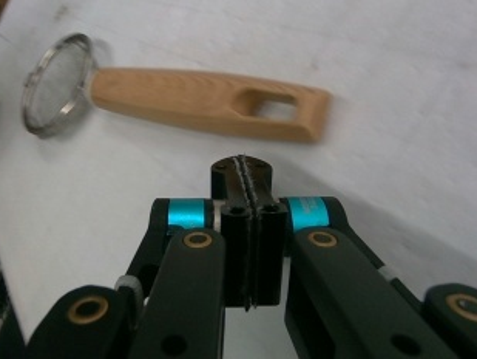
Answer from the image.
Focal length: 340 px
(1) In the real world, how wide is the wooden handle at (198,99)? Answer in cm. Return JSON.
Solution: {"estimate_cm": 2.1}
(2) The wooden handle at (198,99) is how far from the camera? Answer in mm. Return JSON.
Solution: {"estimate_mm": 122}
